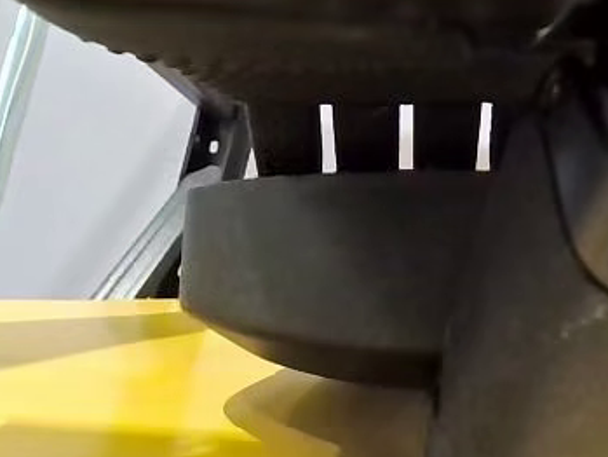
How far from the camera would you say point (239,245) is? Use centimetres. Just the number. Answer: 10.9
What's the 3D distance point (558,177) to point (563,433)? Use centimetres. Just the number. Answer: 3.4
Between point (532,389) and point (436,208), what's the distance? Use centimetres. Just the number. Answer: 3.2
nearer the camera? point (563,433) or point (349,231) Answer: point (563,433)
